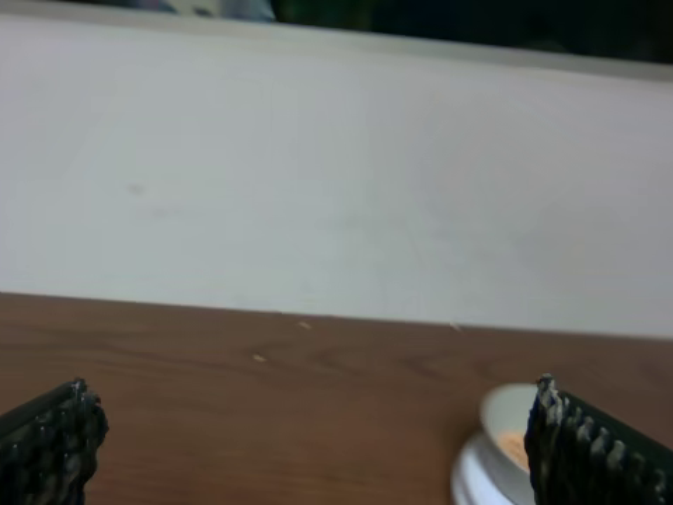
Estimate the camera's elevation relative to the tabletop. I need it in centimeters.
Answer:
It's 34.1 centimeters up.
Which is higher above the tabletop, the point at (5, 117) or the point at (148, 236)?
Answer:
It's the point at (5, 117).
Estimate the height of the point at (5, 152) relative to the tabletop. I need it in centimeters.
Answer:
Its height is 20.0 centimeters.
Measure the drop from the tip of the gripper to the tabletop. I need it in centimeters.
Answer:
I'd estimate 27.3 centimeters.
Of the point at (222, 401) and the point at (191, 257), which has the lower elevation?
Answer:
The point at (222, 401) is lower.
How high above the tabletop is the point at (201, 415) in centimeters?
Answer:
It's 0.0 centimeters up.
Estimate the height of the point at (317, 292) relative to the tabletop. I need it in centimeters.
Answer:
It's 3.6 centimeters up.
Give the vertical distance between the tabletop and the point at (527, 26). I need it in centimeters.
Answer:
It's 40.6 centimeters up.
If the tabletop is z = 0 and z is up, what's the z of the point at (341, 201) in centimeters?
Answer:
Its height is 17.3 centimeters.
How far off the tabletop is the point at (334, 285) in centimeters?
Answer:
It's 4.9 centimeters up.
